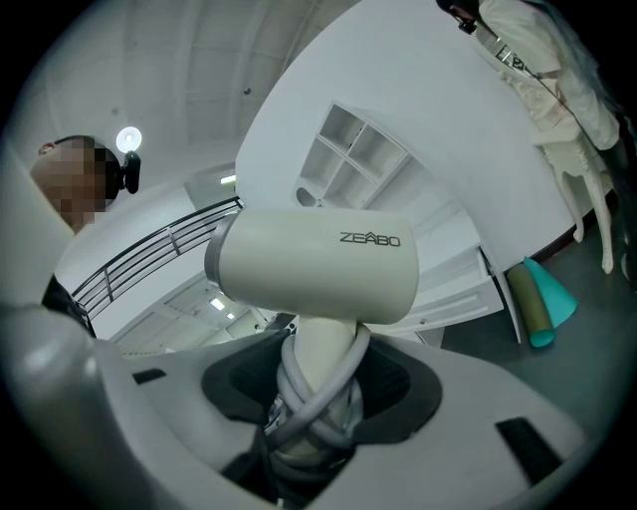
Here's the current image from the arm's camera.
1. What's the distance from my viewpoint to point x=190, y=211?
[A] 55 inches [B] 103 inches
[B] 103 inches
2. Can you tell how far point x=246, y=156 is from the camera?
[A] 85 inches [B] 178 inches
[A] 85 inches
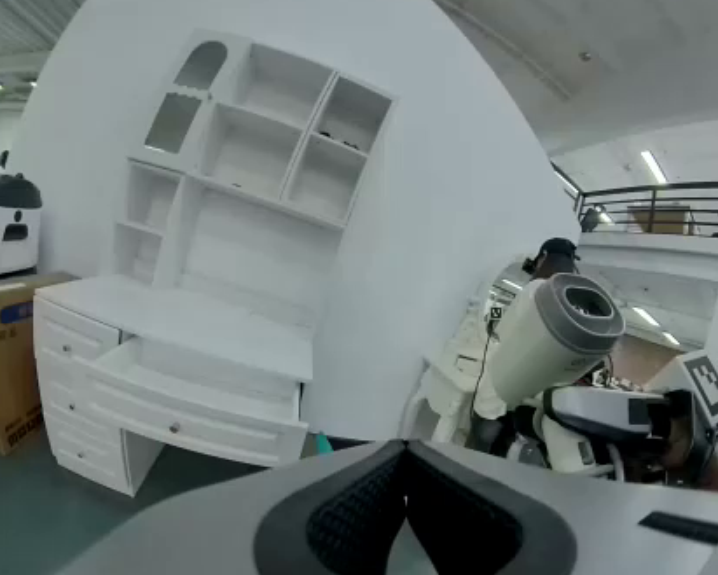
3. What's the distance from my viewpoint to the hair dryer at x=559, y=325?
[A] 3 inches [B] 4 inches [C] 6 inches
[C] 6 inches
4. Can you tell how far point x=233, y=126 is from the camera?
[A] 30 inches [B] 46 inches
[B] 46 inches
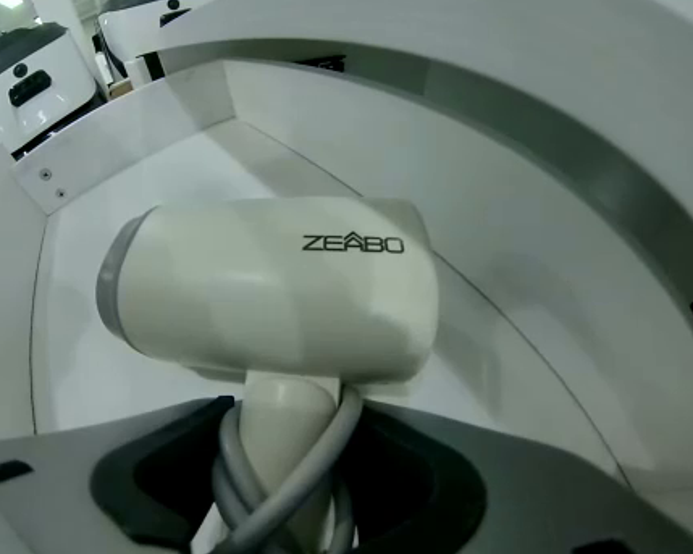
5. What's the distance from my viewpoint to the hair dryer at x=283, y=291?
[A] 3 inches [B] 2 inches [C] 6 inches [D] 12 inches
[A] 3 inches
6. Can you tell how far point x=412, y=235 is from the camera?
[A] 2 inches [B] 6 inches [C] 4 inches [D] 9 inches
[C] 4 inches
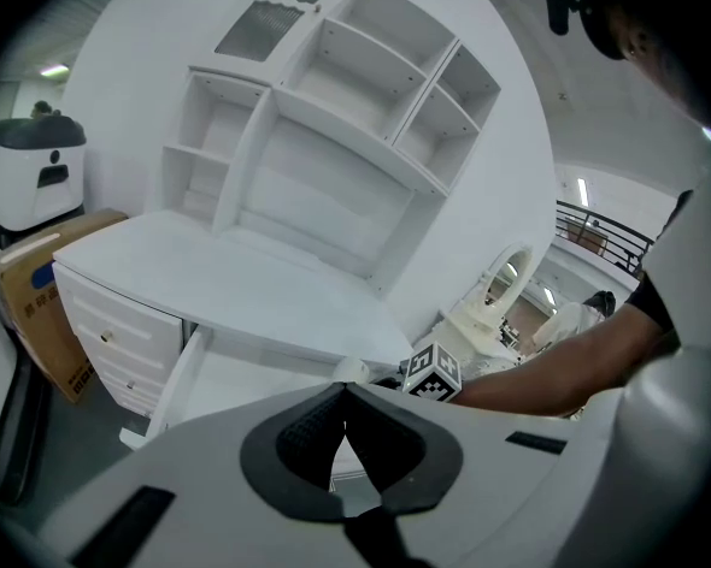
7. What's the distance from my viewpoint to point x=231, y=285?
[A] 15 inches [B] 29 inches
[A] 15 inches
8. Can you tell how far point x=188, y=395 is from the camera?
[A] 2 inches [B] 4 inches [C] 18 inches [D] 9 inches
[D] 9 inches
